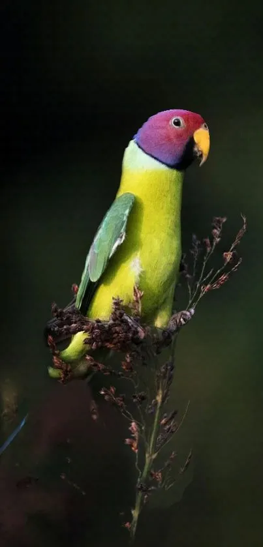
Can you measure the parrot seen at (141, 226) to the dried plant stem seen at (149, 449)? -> About 0.128 meters
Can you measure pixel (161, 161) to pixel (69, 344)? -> About 0.114 meters
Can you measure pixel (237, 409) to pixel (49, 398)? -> About 0.233 meters
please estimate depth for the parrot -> About 0.553 meters
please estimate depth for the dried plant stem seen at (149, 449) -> About 0.490 meters
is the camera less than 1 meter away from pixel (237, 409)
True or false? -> True
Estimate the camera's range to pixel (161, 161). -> About 0.558 meters
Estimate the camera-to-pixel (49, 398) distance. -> About 0.534 meters
